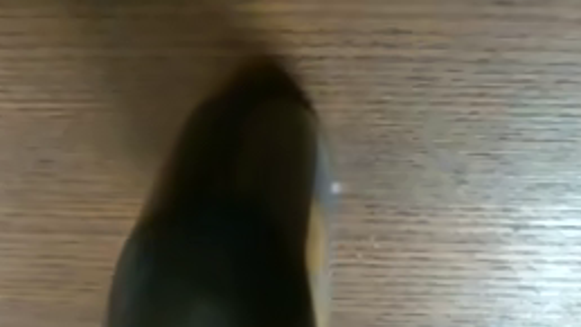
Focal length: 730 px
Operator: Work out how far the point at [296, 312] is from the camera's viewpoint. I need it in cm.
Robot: 10.4 cm.
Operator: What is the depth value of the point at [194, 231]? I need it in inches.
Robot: 4.3 in.
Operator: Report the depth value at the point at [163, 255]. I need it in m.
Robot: 0.108 m.
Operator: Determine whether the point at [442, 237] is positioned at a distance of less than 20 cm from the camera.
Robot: Yes.
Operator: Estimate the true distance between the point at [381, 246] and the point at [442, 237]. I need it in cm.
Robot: 1.4 cm.
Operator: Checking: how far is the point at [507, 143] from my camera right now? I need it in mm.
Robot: 161 mm.
